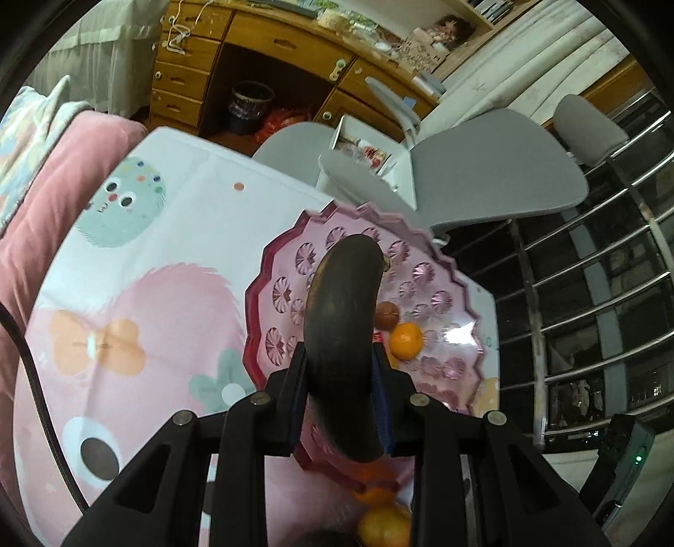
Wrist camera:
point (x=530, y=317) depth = 48.3 centimeters
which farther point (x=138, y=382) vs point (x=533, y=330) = point (x=533, y=330)
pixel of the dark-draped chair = no dark-draped chair visible
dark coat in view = no
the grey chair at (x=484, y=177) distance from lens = 46.9 centimeters
